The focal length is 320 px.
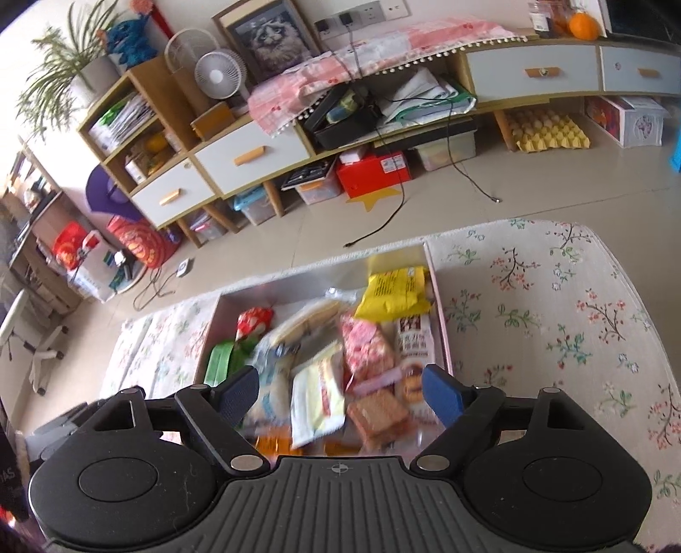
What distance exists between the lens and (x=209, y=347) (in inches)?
13.06

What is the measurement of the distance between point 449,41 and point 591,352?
2.805 ft

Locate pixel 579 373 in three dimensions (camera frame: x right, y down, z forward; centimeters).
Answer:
(19.5, 6.5, 20.1)

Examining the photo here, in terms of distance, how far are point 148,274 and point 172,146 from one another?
0.693 meters

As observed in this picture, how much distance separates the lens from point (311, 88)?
763mm

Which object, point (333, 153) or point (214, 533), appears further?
point (333, 153)

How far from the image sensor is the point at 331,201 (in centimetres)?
109.9

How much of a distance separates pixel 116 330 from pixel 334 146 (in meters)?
1.341

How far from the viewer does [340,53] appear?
2.415 feet

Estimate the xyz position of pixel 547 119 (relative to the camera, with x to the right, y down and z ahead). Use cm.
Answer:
(75.1, -63.8, 84.7)

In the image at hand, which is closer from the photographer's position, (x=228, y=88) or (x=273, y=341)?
(x=273, y=341)

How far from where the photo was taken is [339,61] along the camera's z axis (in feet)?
2.399

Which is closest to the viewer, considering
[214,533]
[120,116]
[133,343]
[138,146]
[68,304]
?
[214,533]

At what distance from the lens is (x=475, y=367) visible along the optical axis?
24.8cm

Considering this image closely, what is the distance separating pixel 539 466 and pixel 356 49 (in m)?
0.997

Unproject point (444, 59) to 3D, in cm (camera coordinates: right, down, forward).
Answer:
(32.6, -74.6, 76.8)

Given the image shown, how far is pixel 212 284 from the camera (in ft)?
3.626

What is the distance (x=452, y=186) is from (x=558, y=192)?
33.3cm

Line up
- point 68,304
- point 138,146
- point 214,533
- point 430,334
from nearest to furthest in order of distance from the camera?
point 214,533 < point 430,334 < point 138,146 < point 68,304

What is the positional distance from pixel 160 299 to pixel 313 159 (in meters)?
0.870

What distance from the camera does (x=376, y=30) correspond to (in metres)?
0.792

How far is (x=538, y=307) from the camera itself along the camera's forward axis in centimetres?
25.3

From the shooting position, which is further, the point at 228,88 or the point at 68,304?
the point at 68,304
